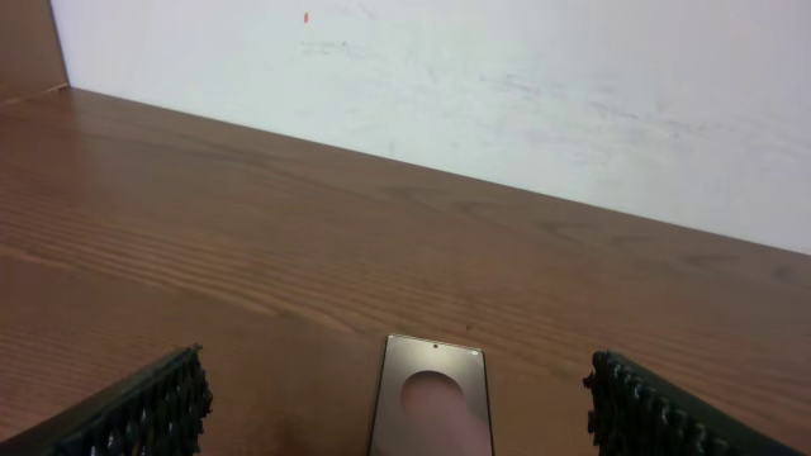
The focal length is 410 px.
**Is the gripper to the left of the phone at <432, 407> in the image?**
Yes

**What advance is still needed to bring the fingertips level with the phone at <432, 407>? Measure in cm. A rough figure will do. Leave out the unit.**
12

